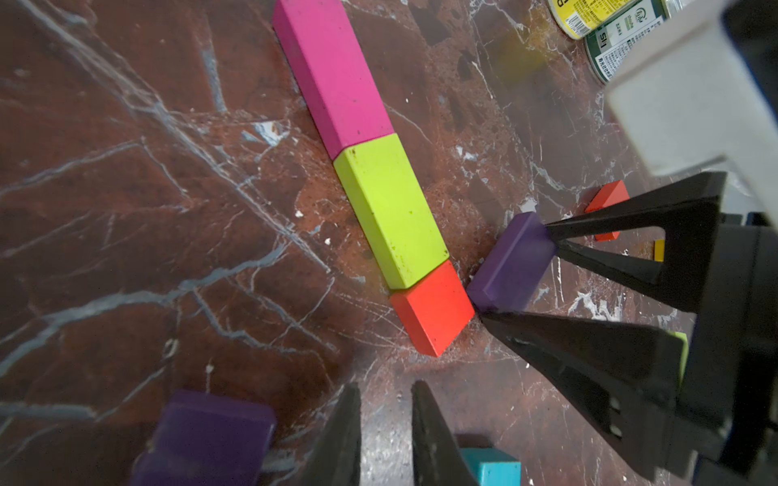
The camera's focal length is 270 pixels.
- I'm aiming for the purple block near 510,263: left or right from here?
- right
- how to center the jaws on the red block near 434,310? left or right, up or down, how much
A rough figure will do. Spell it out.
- right by two centimetres; up by one centimetre
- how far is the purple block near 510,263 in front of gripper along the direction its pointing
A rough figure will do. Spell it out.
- six centimetres
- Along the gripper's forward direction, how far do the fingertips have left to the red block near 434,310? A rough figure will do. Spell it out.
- three centimetres
